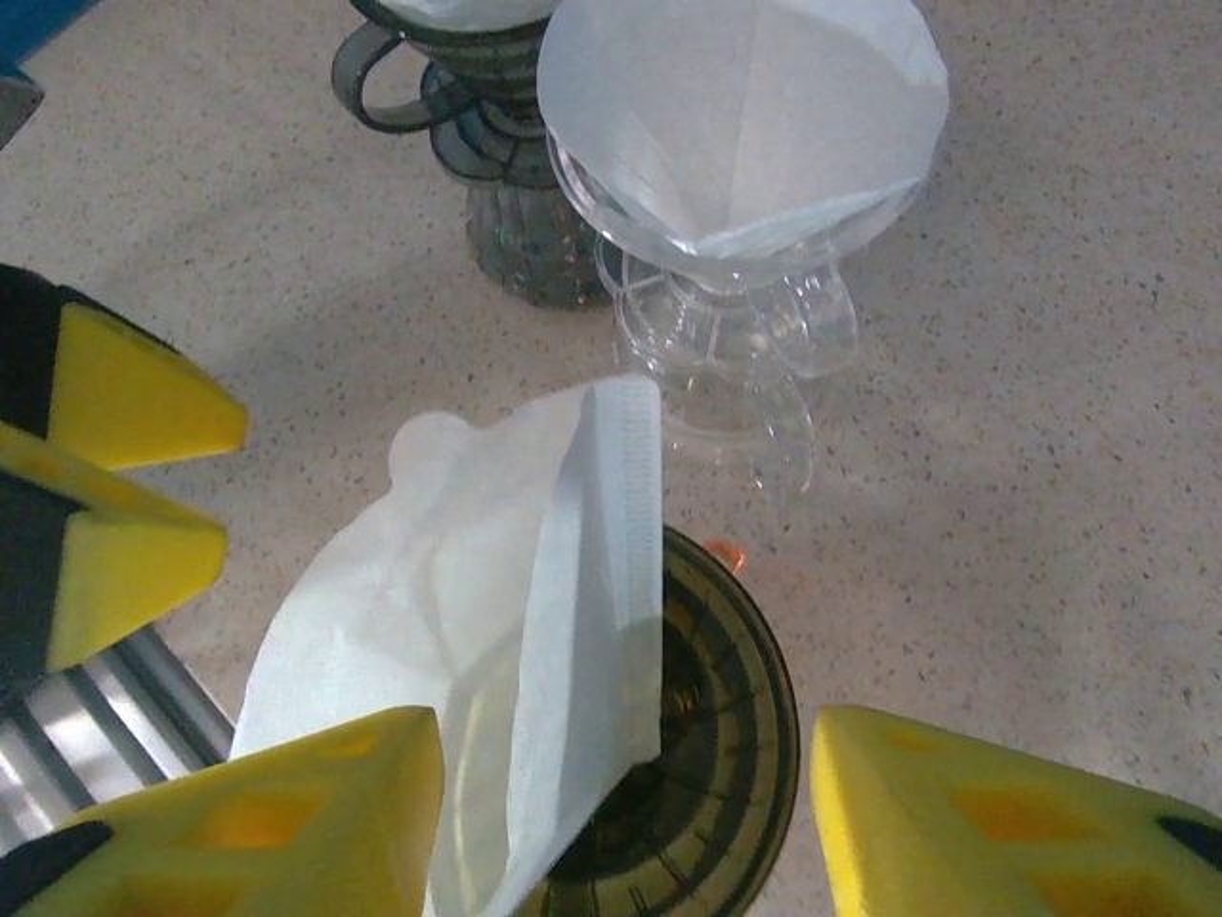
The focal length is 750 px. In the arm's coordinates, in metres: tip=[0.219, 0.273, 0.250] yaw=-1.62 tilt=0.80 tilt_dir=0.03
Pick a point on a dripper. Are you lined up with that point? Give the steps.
Dripper: at (736, 763)
Where the gripper would land if lowered straight down: (674, 730)
Error right in the image: about 0.017 m
Error up in the image: about -0.006 m
Image right, in the arm's axes = (cos(yaw), sin(yaw)) = (cos(-1.62), sin(-1.62)) = (-0.049, -0.999)
Image up, in the arm's axes = (-sin(yaw), cos(yaw)) = (0.999, -0.049)
Move = error right * image right + error up * image up = 0.017 * (-0.049, -0.999) + (-0.006) * (0.999, -0.049) = (-0.007, -0.017) m
Goal = tip + move = (0.219, 0.273) + (-0.007, -0.017) = (0.212, 0.256) m
Distance to move = sqrt((-0.007)^2 + (-0.017)^2) = 0.018 m
Lined up (within 0.02 m)? 0.018 < 0.02, so yes
